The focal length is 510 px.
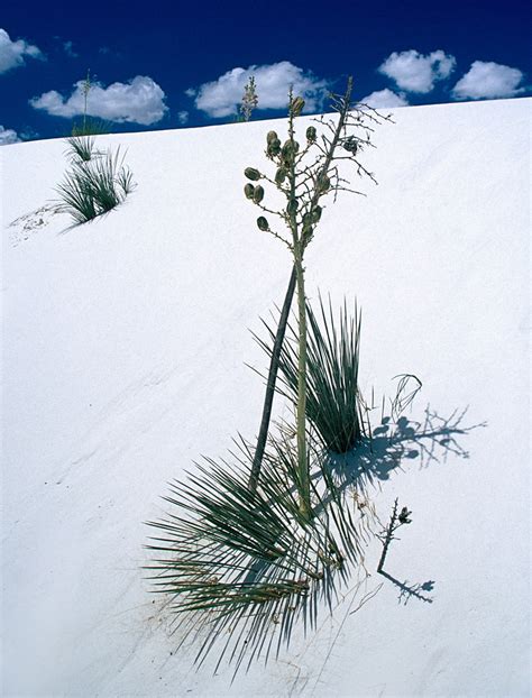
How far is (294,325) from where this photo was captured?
2.62 meters

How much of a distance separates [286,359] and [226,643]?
983mm

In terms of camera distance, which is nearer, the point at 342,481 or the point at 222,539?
the point at 222,539

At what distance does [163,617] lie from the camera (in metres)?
1.56

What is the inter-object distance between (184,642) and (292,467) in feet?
1.95

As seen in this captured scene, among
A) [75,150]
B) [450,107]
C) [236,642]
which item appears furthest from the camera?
[75,150]

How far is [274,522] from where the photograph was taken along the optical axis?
4.87 feet

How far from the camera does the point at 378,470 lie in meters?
1.77

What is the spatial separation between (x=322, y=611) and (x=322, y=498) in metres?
0.41

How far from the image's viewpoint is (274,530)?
1498 mm

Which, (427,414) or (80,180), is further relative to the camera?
(80,180)

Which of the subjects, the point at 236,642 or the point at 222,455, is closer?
the point at 236,642

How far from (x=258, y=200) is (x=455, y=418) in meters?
1.07

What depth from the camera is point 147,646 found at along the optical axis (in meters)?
1.49

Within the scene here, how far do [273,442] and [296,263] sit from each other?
72cm

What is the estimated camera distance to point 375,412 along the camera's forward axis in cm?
206

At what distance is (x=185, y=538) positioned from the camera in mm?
1654

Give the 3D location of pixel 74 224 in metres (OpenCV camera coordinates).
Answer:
(-1.95, -1.27, 5.21)

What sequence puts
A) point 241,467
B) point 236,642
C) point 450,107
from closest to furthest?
point 236,642
point 241,467
point 450,107

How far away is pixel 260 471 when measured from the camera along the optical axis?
5.73 feet

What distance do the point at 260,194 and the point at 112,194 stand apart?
13.6ft

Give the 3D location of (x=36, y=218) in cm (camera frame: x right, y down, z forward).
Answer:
(-260, -148, 580)

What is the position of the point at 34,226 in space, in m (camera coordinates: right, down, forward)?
(-2.55, -1.35, 5.62)
